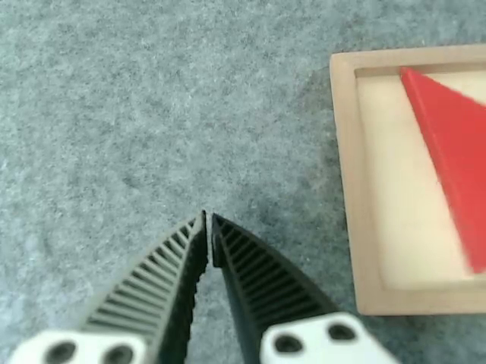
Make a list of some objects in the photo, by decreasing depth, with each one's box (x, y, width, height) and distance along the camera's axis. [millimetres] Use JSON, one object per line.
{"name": "red triangular block", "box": [401, 67, 85, 206], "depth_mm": 151}
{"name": "wooden tray", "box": [330, 45, 156, 270], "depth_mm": 144}

